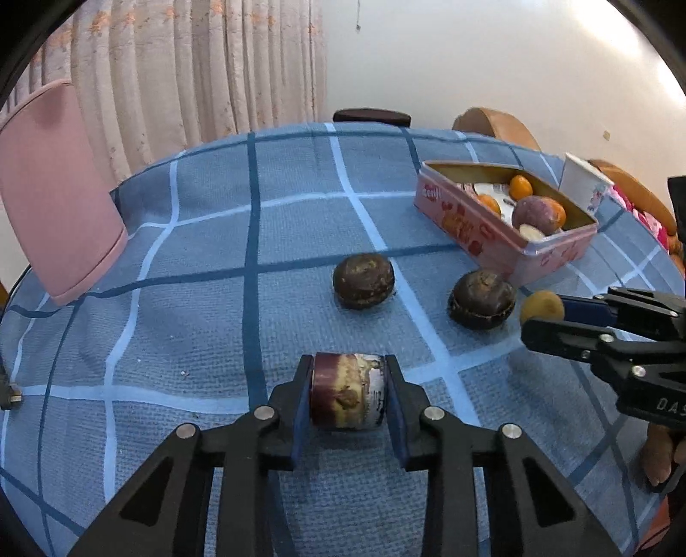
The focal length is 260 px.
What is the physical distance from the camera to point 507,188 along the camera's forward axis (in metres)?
0.309

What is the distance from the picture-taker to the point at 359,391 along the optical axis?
96mm

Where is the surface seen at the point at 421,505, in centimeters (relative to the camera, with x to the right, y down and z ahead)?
(3.4, 9.4, 8.7)

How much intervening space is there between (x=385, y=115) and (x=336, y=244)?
2.059m

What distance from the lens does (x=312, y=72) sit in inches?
61.72

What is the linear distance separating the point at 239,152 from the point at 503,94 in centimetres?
255.6

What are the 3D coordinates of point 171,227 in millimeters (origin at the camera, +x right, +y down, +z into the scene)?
(-194, -76, 240)

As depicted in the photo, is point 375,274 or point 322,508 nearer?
point 322,508

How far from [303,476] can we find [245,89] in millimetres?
1616

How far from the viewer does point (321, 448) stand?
108 millimetres

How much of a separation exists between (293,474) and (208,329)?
0.101 meters

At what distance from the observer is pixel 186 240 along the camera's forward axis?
0.719ft

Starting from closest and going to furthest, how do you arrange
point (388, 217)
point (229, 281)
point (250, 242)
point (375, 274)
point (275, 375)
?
1. point (275, 375)
2. point (375, 274)
3. point (229, 281)
4. point (250, 242)
5. point (388, 217)

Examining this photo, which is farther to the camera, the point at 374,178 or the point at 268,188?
the point at 374,178

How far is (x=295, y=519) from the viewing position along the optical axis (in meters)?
0.082

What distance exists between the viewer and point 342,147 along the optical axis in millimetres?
292

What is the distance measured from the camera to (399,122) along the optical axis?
1.649m
